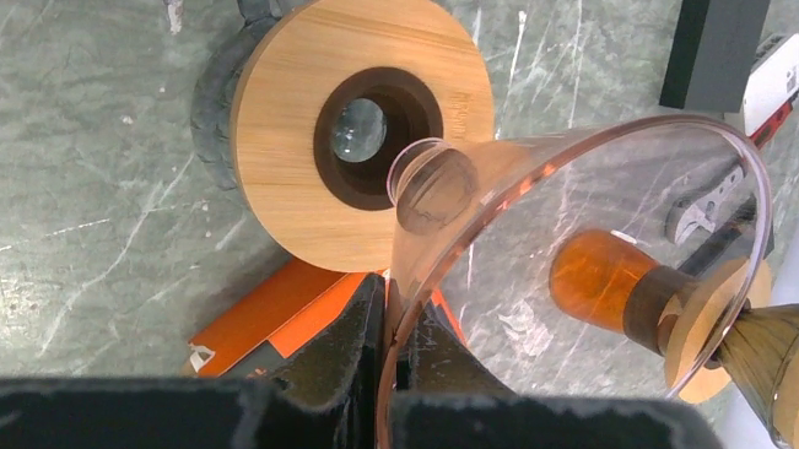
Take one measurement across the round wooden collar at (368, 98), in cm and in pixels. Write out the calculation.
Actual size ≈ 11.4 cm
Endpoints: (265, 226), (443, 8)
Apparent size = √((443 - 265)² + (226 - 8)²) = 281 px
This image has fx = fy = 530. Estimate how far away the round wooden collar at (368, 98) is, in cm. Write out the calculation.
Depth = focal length · actual size / apparent size = 530 · 11.4 / 281 = 21.5 cm
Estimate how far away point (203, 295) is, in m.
0.314
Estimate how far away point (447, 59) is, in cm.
22.8
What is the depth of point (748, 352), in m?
0.349
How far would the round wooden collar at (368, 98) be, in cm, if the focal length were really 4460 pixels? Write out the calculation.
Depth = focal length · actual size / apparent size = 4460 · 11.4 / 281 = 180.9 cm
